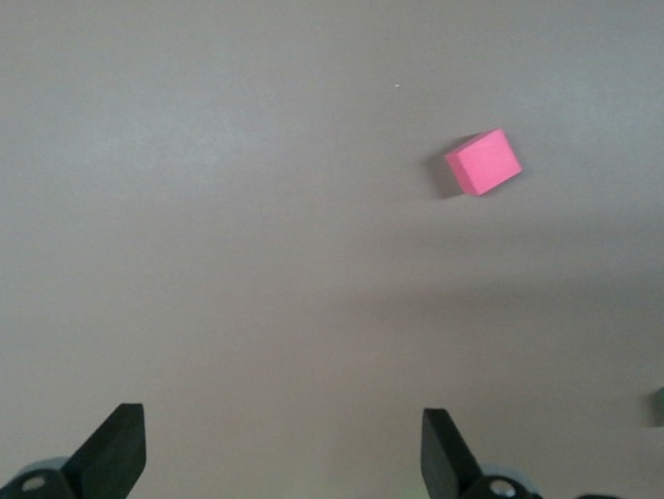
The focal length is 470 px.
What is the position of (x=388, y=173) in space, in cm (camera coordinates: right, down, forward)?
(7.5, -10.1, 64.1)

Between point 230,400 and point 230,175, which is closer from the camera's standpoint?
point 230,175

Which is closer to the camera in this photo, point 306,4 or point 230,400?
point 306,4

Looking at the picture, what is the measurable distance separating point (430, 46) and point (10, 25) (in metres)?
0.552

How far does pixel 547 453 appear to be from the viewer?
0.708 meters

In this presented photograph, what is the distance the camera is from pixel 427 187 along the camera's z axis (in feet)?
2.114

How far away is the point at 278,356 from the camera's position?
0.679 meters

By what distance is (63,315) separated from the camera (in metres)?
0.666

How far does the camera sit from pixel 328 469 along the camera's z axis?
0.708 m

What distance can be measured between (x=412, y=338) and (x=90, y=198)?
492 mm

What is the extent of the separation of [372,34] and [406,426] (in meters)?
0.548

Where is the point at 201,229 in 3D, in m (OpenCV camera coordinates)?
(-0.181, -0.027, 0.649)

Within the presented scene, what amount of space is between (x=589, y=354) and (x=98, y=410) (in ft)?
2.381

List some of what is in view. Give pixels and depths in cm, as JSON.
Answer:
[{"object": "red cube", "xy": [483, 161], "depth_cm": 58.2}, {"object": "table", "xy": [282, 419], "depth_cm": 69.4}]

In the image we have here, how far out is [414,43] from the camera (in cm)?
61.5

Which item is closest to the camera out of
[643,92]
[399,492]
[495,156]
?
[495,156]

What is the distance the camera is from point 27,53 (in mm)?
610

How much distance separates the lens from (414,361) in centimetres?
68.3
